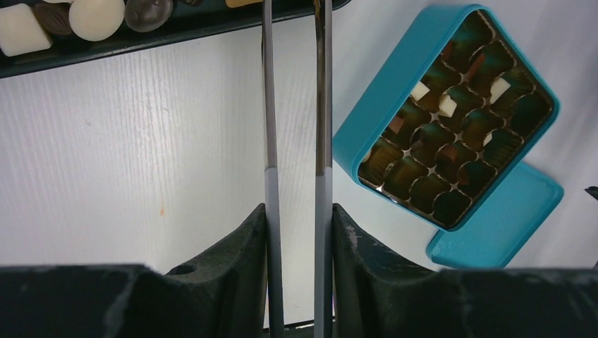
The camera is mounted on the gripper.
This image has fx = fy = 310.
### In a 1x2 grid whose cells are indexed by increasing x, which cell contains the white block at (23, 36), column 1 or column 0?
Column 0

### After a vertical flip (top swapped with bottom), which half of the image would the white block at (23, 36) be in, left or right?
Left

